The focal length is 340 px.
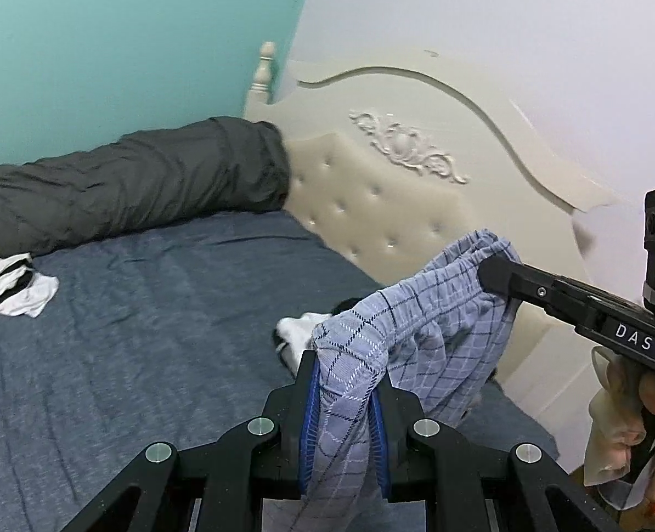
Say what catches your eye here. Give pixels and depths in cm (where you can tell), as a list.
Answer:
- bed (94, 391): 45.7 cm
- shorts (428, 315)

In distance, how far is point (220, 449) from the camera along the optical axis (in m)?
0.07

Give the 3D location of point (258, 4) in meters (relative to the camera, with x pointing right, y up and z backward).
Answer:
(-0.247, 0.907, -0.896)

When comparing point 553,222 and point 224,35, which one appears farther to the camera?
point 224,35

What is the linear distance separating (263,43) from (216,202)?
2.034 ft

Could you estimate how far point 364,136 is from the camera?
2.718ft

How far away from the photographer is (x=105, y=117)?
822 mm

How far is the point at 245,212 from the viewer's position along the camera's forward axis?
1.03 meters

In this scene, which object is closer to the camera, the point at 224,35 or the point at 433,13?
the point at 433,13

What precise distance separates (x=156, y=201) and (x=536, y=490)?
38.63 inches

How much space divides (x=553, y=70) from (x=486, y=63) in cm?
16.4

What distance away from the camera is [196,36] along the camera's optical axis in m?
0.86

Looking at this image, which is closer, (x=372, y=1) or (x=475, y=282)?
(x=475, y=282)

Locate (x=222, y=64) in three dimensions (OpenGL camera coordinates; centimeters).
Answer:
(-36.9, 69.9, -98.2)

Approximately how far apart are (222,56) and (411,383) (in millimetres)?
1198

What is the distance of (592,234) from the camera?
55.9 cm

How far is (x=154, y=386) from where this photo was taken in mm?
519

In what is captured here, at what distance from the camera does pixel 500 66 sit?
605mm
